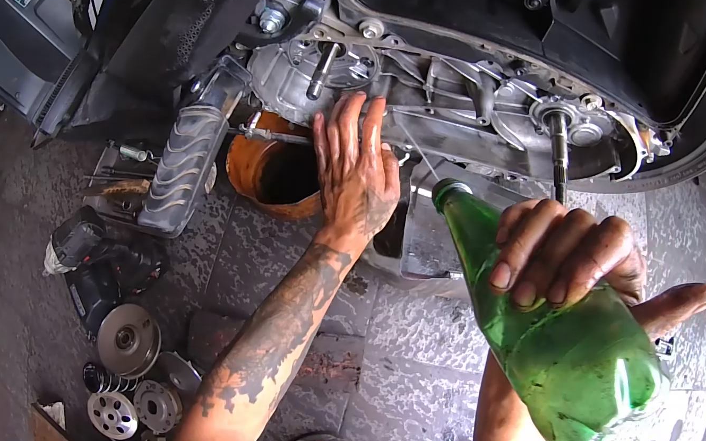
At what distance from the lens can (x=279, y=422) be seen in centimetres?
46.8

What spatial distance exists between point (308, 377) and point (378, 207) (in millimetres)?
301

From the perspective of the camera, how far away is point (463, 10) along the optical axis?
0.641ft

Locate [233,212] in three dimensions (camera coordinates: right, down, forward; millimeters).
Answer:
(-226, -17, 590)

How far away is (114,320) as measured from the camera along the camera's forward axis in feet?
1.51

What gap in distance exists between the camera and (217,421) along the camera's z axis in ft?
0.69

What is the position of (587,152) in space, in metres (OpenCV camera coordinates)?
(0.279, -0.087, 0.312)

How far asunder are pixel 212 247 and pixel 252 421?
397 millimetres

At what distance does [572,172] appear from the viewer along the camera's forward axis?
33.3 cm

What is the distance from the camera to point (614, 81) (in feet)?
0.58

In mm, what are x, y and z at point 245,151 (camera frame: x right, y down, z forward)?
(-192, -126, 557)

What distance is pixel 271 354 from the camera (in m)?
0.26

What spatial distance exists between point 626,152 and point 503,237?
0.891 feet

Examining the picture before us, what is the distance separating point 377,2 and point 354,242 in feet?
0.75

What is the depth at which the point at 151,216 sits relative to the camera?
150 mm

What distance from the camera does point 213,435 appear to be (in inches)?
7.80
